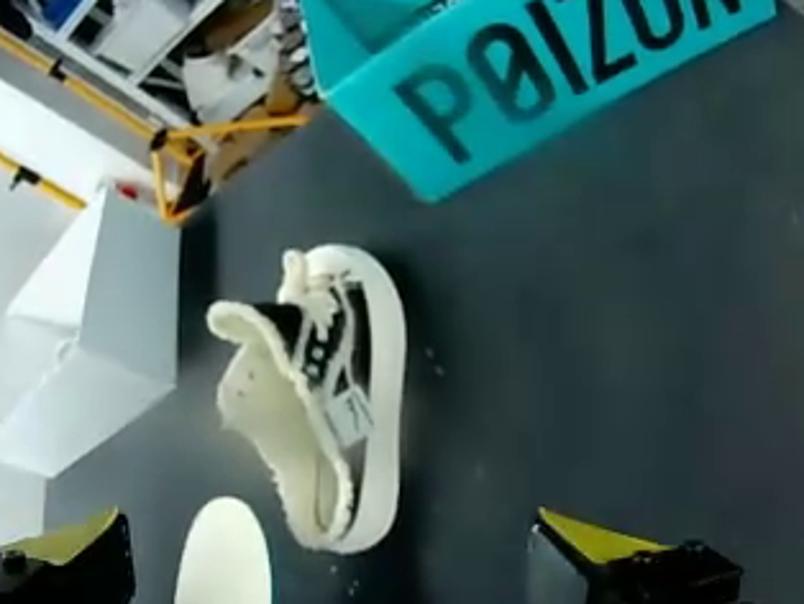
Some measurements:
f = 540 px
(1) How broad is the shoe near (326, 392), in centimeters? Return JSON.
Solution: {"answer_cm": 14.2}
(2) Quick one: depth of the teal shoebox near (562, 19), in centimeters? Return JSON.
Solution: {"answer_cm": 32.1}
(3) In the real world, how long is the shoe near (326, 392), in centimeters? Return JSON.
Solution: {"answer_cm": 23.8}
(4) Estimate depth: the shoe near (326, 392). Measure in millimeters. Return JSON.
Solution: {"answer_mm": 372}
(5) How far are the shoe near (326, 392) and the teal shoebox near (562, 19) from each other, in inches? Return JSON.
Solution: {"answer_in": 12.7}
